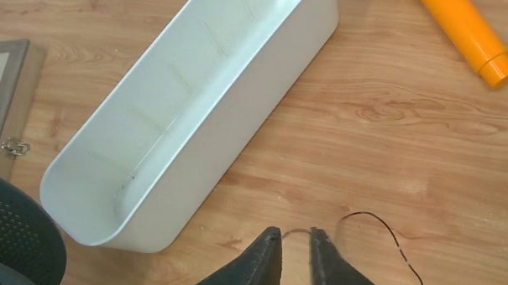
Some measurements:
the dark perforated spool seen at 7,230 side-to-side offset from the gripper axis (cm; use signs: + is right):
-19.7
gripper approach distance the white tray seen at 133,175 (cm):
17.7
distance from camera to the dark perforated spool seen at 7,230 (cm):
23.9
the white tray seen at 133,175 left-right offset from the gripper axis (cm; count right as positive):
-18.2
